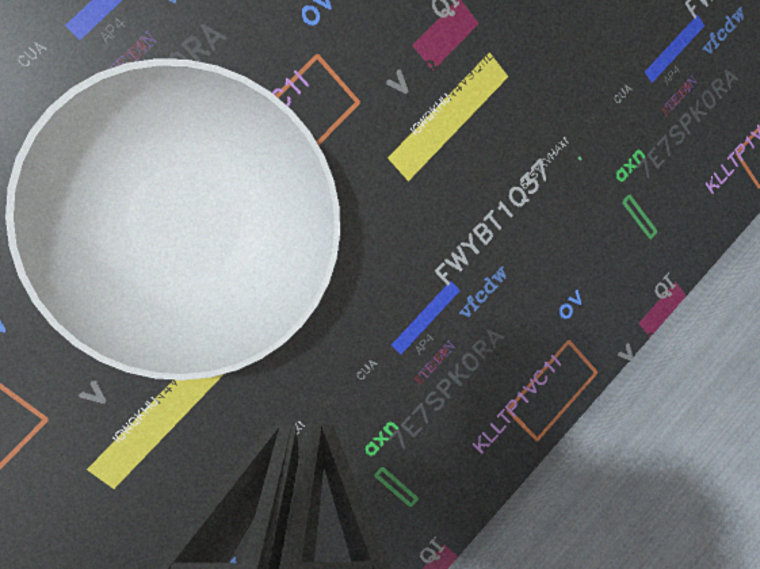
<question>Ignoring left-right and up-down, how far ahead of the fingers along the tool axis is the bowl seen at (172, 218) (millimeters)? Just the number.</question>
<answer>252</answer>
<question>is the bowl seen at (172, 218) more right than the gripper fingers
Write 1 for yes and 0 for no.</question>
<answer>0</answer>
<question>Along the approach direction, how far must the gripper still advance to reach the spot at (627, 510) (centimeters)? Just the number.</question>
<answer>22.2</answer>
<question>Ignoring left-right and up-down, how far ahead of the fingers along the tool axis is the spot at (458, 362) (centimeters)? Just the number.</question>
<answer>28.3</answer>
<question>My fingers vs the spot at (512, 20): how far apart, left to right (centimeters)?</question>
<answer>right 9.6</answer>
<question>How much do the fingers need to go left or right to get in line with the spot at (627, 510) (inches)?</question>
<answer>right 6.5</answer>
